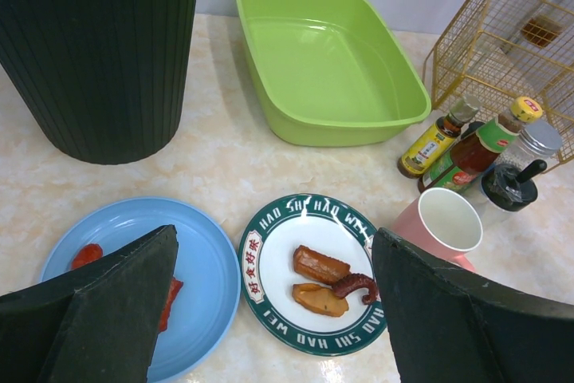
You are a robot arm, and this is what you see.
gripper tip distance to the food plate seen at 308,219:
31 centimeters.
end effector tip to the blue plate seen at 207,269 distance:
26 centimeters.
